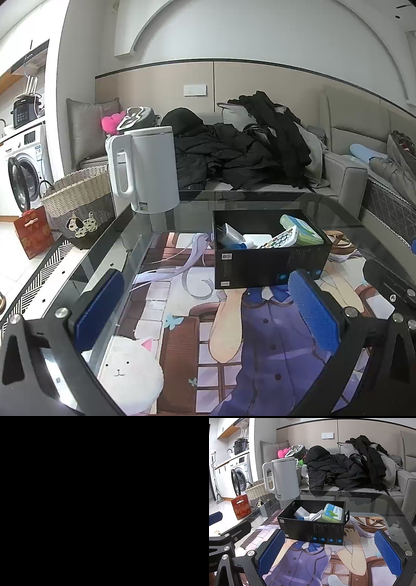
### In terms of distance to the camera, which is greater: the black open box near (314, 529) or the white kettle near (282, 478)? Tell me briefly.
The farther one is the white kettle.

### Distance from the black open box near (314, 529) to the grey-white adapter near (300, 512), in centimetres? Tell me briefly.
roughly 10cm

### What's the camera's distance to the grey-white adapter near (300, 512), in centimetres? Tell me briefly.
The grey-white adapter near (300, 512) sits about 34cm away.

### Need to know the nearer one: pixel (345, 472) or the green case near (333, 512). Tell me briefly.
The green case near (333, 512) is in front.

### From where this photo was taken, how far away is pixel (281, 440), in centimetres? Tell me briefly.
Looks like 154cm.

